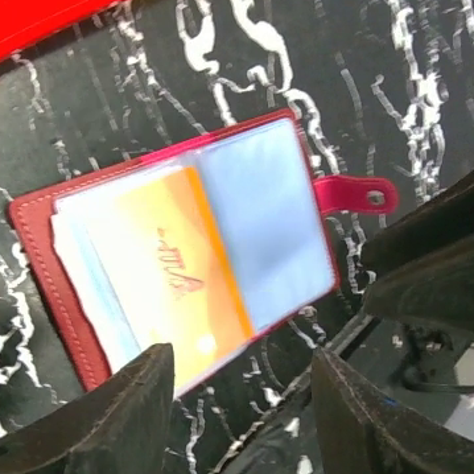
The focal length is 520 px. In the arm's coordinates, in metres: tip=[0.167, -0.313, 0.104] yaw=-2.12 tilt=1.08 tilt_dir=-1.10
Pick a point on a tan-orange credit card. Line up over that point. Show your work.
Tan-orange credit card: pixel (168, 268)
Spot straight below the gripper: (105, 337)
Error right in the image ≈ 0.027 m
Error up in the image ≈ 0.028 m
Image right, in the arm's axes = (cos(yaw), sin(yaw)) = (cos(-2.12), sin(-2.12)) = (-0.522, -0.853)
Image up, in the arm's axes = (-sin(yaw), cos(yaw)) = (0.853, -0.522)
Move = error right × image right + error up × image up = 0.027 × (-0.522, -0.853) + 0.028 × (0.853, -0.522) = (0.010, -0.038) m
New position = tip + move = (0.167, -0.313) + (0.010, -0.038) = (0.177, -0.351) m
Distance to move = √(0.010² + (-0.038)²) = 0.039 m
Lined up before moving (within 0.02 m)? 0.039 ≥ 0.02, so no
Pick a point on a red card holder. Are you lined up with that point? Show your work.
Red card holder: pixel (372, 196)
Spot straight below the gripper: (105, 337)
Error right in the image ≈ 0.140 m
Error up in the image ≈ 0.069 m
Image right, in the arm's axes = (cos(yaw), sin(yaw)) = (cos(-2.12), sin(-2.12)) = (-0.522, -0.853)
Image up, in the arm's axes = (-sin(yaw), cos(yaw)) = (0.853, -0.522)
Move = error right × image right + error up × image up = 0.140 × (-0.522, -0.853) + 0.069 × (0.853, -0.522) = (-0.014, -0.155) m
New position = tip + move = (0.167, -0.313) + (-0.014, -0.155) = (0.153, -0.468) m
Distance to move = √((-0.014)² + (-0.155)²) = 0.156 m
Lined up (within 0.02 m)? 0.156 ≥ 0.02, so no
